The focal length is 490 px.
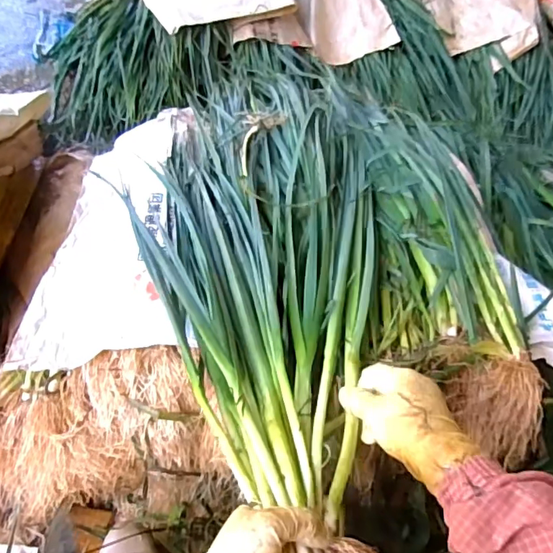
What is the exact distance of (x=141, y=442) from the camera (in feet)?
1.890

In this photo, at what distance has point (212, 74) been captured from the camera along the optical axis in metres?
1.111

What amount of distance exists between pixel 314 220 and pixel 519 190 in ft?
1.892

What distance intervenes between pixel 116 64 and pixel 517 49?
1.011 meters

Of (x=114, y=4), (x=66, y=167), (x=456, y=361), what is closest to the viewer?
(x=456, y=361)

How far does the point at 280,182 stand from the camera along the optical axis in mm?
718

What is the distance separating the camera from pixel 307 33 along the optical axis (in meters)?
1.252

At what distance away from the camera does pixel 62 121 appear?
1.137 meters

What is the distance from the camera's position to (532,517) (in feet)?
1.005

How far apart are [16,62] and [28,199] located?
772 mm

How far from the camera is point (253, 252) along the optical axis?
613mm

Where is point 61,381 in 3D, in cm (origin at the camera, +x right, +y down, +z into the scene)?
(-28.6, 13.9, 63.3)

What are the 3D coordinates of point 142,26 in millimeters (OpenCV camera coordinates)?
(-321, -597, 1139)

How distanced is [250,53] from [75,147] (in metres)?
0.458

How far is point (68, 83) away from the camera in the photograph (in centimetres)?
123.2

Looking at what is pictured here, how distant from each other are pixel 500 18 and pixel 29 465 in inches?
57.80

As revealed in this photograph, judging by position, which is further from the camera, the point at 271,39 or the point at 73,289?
the point at 271,39

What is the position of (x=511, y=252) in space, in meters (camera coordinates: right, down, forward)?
(0.375, -0.040, 0.818)

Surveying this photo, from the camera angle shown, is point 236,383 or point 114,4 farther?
point 114,4

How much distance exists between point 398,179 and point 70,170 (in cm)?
59.8

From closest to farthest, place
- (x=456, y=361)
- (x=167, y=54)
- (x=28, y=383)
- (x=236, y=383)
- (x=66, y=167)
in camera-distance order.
(x=236, y=383)
(x=456, y=361)
(x=28, y=383)
(x=66, y=167)
(x=167, y=54)

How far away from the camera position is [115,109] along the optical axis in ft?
3.739

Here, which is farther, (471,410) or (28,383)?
(28,383)
